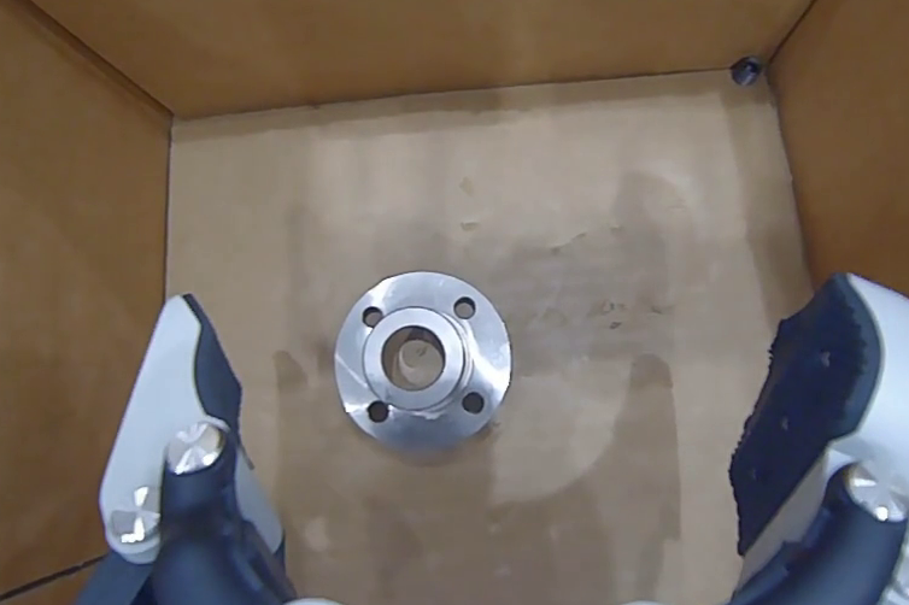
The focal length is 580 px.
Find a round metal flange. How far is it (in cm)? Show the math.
Location: (422, 351)
Edge pixels: (423, 271), (423, 450)
Size in the image = 450 - 271 = 179 px
Physical size ≈ 5.5 cm
Distance = focal length · physical size / size in the image = 580 · 5.5 / 179 = 17.8 cm
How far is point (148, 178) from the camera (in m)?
0.20
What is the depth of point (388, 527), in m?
0.18
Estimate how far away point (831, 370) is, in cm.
8.2
